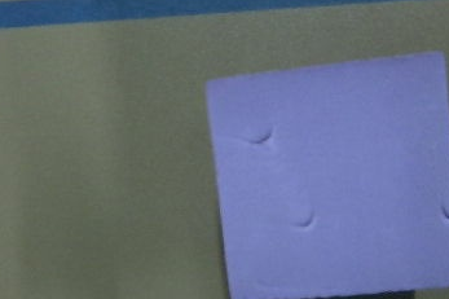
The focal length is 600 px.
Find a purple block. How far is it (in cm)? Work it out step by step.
Pixel: (338, 174)
Endpoints: (324, 66), (351, 293)
Size in pixels = sqrt((351 - 324)^2 + (293 - 66)^2) = 229 px
Real size ≈ 6.7 cm
Distance = focal length * real size / size in pixels = 600 * 6.7 / 229 = 17.6 cm
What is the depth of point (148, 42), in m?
0.246
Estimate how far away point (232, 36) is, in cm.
24.2
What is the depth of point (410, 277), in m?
0.172
